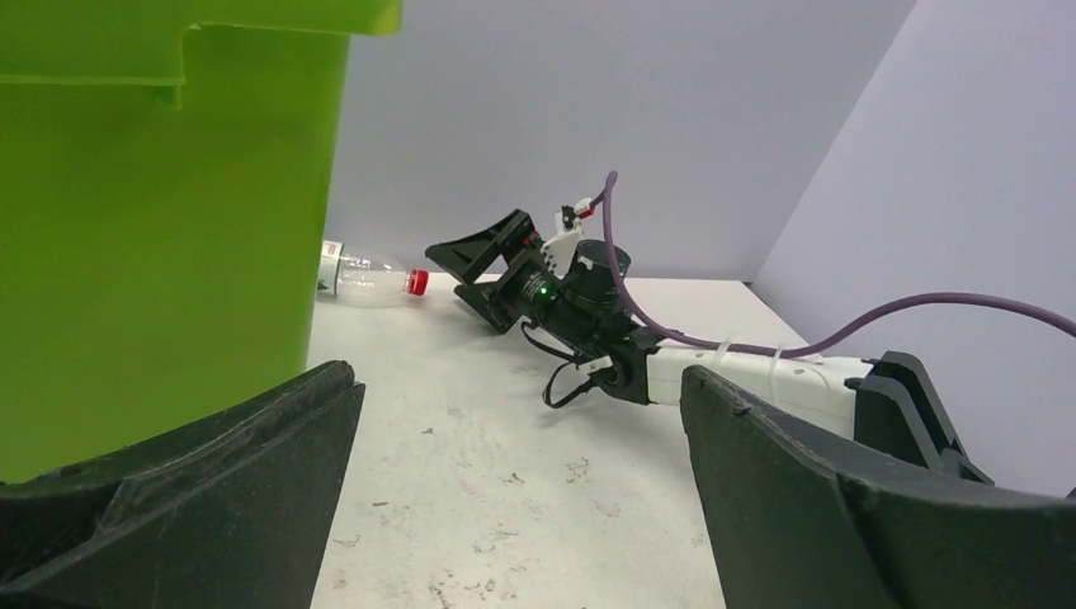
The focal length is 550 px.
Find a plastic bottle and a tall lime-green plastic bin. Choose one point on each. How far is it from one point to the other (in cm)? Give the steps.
Plastic bottle: at (364, 279), depth ~ 64.7 cm
Tall lime-green plastic bin: at (169, 98), depth ~ 19.0 cm
Gap across the image ~ 8.1 cm
Depth gap = 64.7 - 19.0 = 45.7 cm
Straight-line distance = sqrt(gap across the image**2 + depth gap**2) = sqrt(8.1**2 + 45.7**2) = 46.4 cm
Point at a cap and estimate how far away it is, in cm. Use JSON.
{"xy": [416, 275], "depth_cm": 67.2}
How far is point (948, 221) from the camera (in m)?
0.76
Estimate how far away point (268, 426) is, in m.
0.10
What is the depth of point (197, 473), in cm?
8.0
